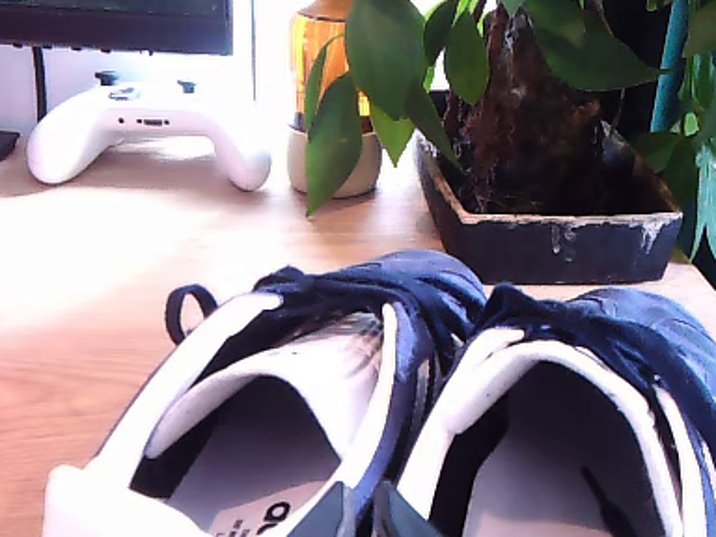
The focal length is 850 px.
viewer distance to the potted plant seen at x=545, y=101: 47 centimeters
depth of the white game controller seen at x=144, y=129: 57 centimeters
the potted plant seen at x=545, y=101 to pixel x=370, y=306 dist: 26 centimeters
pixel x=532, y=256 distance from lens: 45 centimeters
